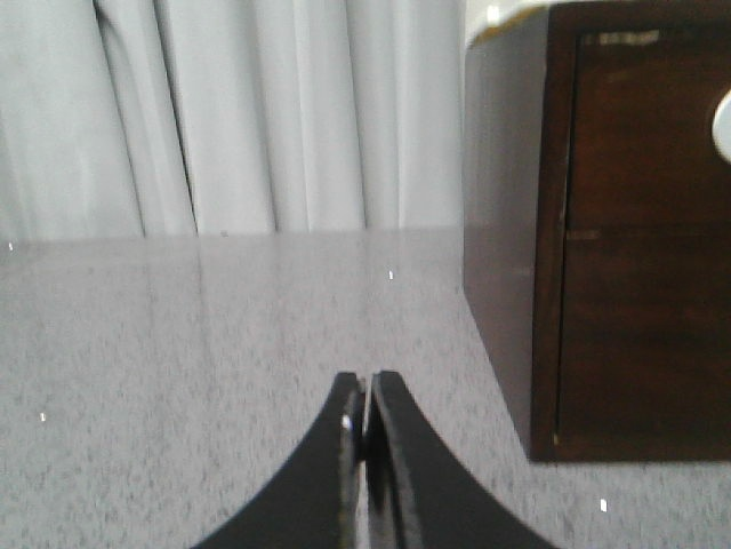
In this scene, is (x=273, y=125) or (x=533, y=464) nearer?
(x=533, y=464)

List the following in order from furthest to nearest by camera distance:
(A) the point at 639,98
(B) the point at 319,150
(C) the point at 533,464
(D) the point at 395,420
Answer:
(B) the point at 319,150 → (C) the point at 533,464 → (A) the point at 639,98 → (D) the point at 395,420

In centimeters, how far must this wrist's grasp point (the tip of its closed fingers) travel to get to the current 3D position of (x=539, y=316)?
16.5

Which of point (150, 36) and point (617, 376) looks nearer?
point (617, 376)

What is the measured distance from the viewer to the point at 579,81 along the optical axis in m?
0.234

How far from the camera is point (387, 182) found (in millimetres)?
748

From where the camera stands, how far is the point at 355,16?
68.8 cm

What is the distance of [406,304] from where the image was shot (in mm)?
493

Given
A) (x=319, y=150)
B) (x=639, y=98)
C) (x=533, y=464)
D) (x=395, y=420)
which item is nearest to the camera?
(x=395, y=420)

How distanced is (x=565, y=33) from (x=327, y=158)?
1.697ft

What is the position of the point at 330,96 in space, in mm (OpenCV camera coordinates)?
(-44, -193, 702)

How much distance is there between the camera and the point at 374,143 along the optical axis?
0.734 m

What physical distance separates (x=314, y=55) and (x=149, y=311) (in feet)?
1.202

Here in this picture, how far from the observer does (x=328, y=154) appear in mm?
728

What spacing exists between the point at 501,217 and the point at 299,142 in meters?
0.449

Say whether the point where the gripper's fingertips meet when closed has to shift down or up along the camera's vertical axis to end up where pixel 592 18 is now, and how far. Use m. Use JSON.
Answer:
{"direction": "up", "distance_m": 0.126}

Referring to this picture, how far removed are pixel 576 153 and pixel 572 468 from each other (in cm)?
15.2

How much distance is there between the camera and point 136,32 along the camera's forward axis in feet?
2.244

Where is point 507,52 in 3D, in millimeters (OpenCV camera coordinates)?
(75, -106, 300)

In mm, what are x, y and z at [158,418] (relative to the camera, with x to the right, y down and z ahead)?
(-124, 99, 337)

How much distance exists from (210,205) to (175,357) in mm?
371

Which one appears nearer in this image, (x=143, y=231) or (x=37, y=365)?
(x=37, y=365)

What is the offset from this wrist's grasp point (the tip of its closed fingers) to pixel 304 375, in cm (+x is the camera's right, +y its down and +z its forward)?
(-4.1, 5.0, 26.3)

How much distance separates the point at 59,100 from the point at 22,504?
0.588m

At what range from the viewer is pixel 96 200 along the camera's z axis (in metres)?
0.756

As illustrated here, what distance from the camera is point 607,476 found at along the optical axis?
272mm

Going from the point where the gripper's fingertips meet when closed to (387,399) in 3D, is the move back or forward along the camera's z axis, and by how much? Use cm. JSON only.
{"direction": "back", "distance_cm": 1.8}
